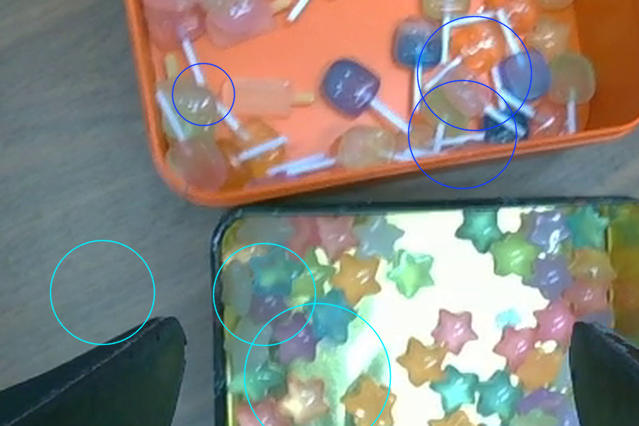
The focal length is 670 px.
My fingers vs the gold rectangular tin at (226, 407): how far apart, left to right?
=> left by 6.0 centimetres
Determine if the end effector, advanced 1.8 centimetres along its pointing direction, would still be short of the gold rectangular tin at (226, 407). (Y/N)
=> Y
